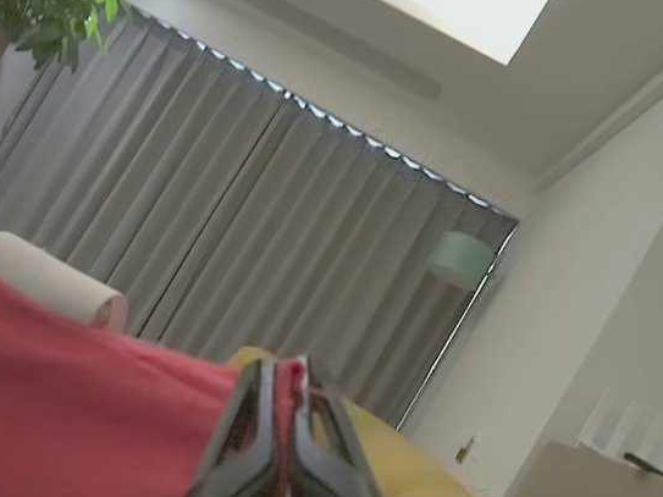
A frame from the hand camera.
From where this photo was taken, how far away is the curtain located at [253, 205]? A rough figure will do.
3.50 m

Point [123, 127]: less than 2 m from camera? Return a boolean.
false

